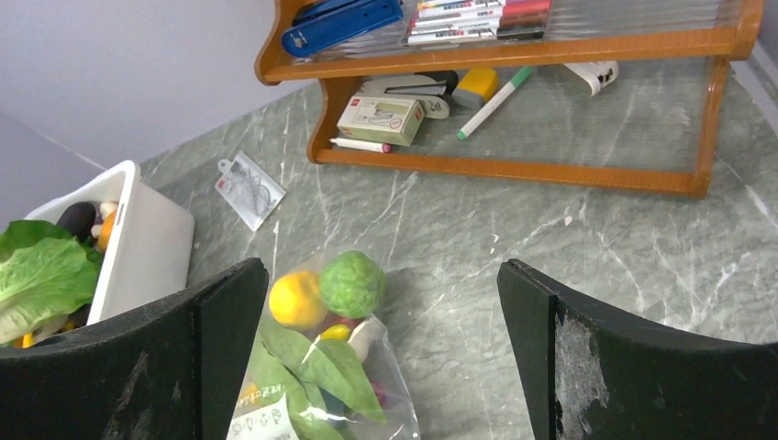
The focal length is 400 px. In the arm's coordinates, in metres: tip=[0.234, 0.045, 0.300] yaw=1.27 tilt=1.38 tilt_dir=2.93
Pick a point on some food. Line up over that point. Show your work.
Food: pixel (352, 280)
Spot straight below the gripper: (523, 365)
Offset right in the picture ≈ -0.149 m
Offset up in the picture ≈ 0.085 m
Picture right, in the arm's axes = (cos(yaw), sin(yaw)) = (cos(1.27), sin(1.27)) = (0.296, 0.955)
Picture up, in the arm's axes = (-sin(yaw), cos(yaw)) = (-0.955, 0.296)
Move = offset right × picture right + offset up × picture up = -0.149 × (0.296, 0.955) + 0.085 × (-0.955, 0.296) = (-0.125, -0.117) m
Goal = tip + move = (0.234, 0.045) + (-0.125, -0.117) = (0.109, -0.072) m
Length of the move = √((-0.125)² + (-0.117)²) = 0.171 m
Lined up before the move (within 0.02 m)? 0.171 ≥ 0.02, so no
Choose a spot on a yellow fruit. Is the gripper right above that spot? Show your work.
Yellow fruit: pixel (298, 311)
Spot straight below the gripper: (523, 365)
Offset right in the picture ≈ -0.221 m
Offset up in the picture ≈ 0.061 m
Picture right, in the arm's axes = (cos(yaw), sin(yaw)) = (cos(1.27), sin(1.27)) = (0.296, 0.955)
Picture up, in the arm's axes = (-sin(yaw), cos(yaw)) = (-0.955, 0.296)
Move = offset right × picture right + offset up × picture up = -0.221 × (0.296, 0.955) + 0.061 × (-0.955, 0.296) = (-0.124, -0.193) m
Goal = tip + move = (0.234, 0.045) + (-0.124, -0.193) = (0.110, -0.148) m
Length of the move = √((-0.124)² + (-0.193)²) = 0.229 m
Lined up (within 0.02 m)? 0.229 ≥ 0.02, so no
